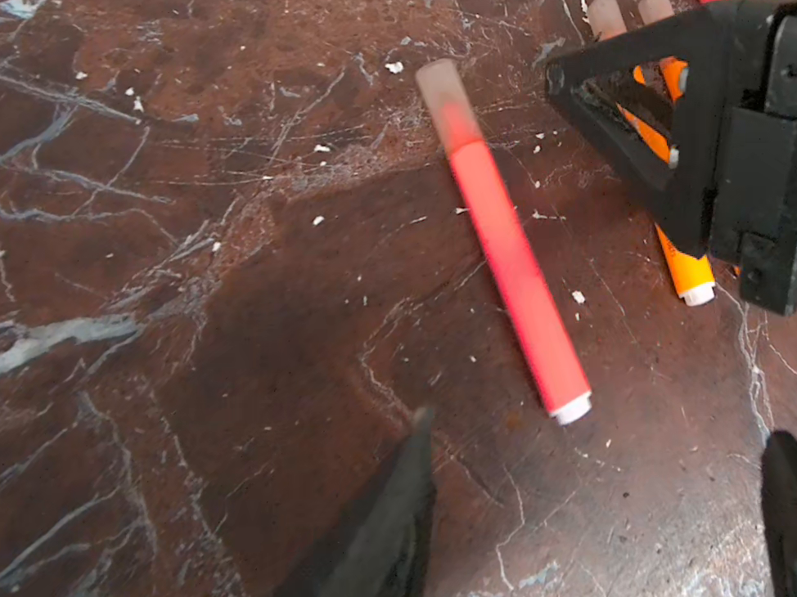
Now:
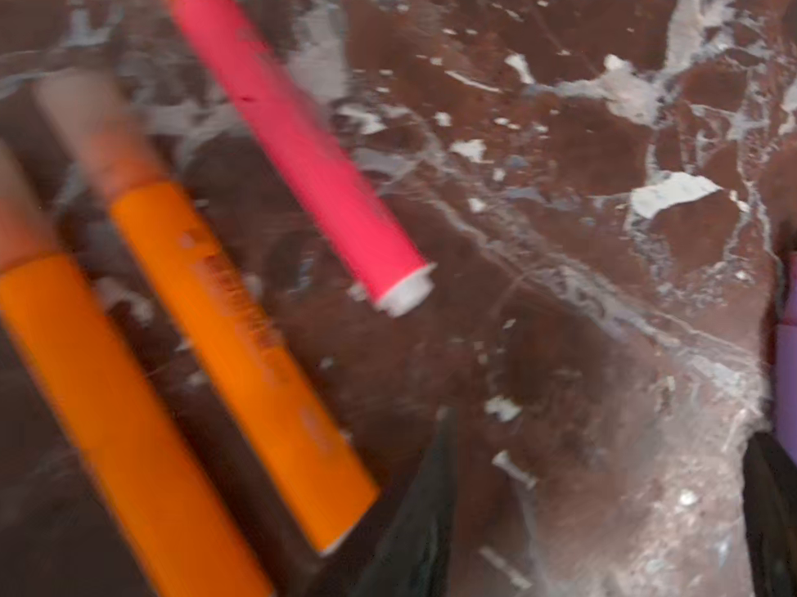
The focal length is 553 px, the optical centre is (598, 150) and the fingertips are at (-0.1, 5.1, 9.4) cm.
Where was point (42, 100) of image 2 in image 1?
[630, 1]
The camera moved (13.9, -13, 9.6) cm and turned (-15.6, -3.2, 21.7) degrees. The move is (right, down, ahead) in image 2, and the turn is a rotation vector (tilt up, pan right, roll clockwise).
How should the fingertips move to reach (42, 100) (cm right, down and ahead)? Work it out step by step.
Same point in image 1: (630, 1)
Lens distortion: small
Corrected for the turn = (630, 1) rotated by (15.6, 3.2, -21.7) degrees = (571, -183)
Disparity in x = 571 - 42 = 529 px
Pixels from centre = 571 - 598 = -27 px
Depth = (focal length × move right - pixels from centre × move ahead) / disparity = (553 × 13.9 - (-27) × 9.6) / 529 = (7686.7 - (-259.2)) / 529 = 7945.9 / 529 = 15.0 cm
Right of the camera = (x - centre x) × depth / focal length = (42 - 598) × 15.0 / 553 = -15.1 cm
Down from the camera = (y - centre y) × depth / focal length = (100 - 150) × 15.0 / 553 = -1.4 cm
From the fingertips = (right, down, depth) - fingertips = (-15.1, -1.4, 15.0) - (-0.1, 5.1, 9.4) = (-15.0, -6.5, 5.6) cm
If I closed now, would that point be between the fingertips? no
